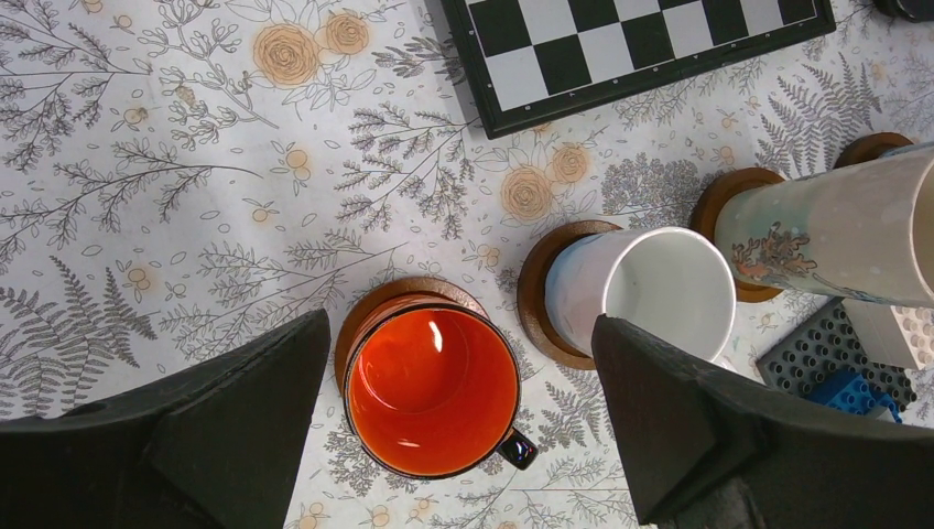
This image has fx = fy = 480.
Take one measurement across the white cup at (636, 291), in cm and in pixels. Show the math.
True span: about 11.3 cm
Opposite edges: (545, 287), (734, 296)
Span in the image = sqrt((734 - 545)^2 + (296 - 287)^2) = 189 px
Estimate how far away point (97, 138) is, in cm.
27.2
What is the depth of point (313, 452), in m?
0.31
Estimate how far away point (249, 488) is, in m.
0.10
